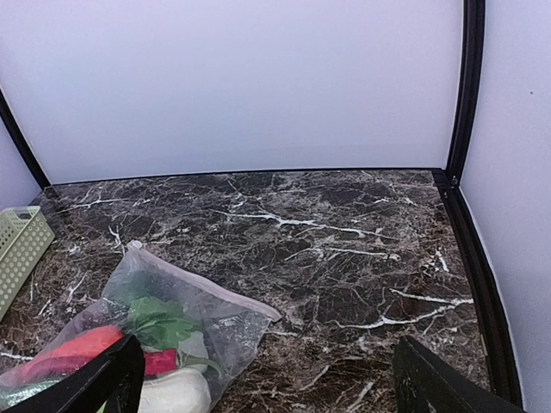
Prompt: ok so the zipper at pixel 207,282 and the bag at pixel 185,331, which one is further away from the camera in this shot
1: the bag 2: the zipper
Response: 2

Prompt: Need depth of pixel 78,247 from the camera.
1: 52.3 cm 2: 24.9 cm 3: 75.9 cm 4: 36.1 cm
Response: 1

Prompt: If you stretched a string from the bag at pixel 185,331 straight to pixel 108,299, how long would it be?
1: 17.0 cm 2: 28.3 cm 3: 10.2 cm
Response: 3

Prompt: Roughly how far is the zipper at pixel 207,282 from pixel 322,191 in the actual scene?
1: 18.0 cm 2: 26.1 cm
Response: 2

